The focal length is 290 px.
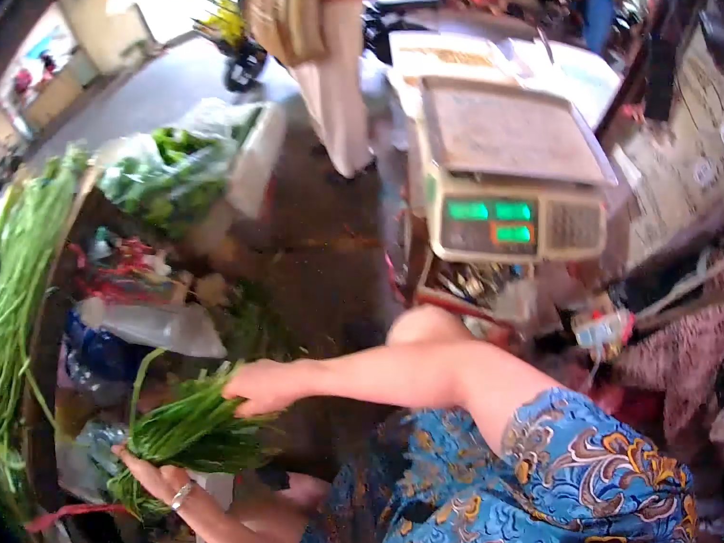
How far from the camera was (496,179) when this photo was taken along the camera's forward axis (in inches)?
14.63

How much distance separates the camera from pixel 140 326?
0.518m

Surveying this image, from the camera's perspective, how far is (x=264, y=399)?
13.56 inches

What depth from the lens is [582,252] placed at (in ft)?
1.248

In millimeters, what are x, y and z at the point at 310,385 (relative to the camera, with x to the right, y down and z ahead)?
(-64, 139, 337)

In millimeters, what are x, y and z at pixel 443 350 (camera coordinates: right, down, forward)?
(89, 88, 308)

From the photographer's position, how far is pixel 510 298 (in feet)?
1.833

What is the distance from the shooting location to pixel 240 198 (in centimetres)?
83.6

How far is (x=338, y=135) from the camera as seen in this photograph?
2.961 ft

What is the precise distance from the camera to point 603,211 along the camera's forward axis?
0.362 meters

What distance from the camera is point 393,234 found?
109.3 centimetres

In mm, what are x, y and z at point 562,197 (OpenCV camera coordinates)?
(308, -114, 364)
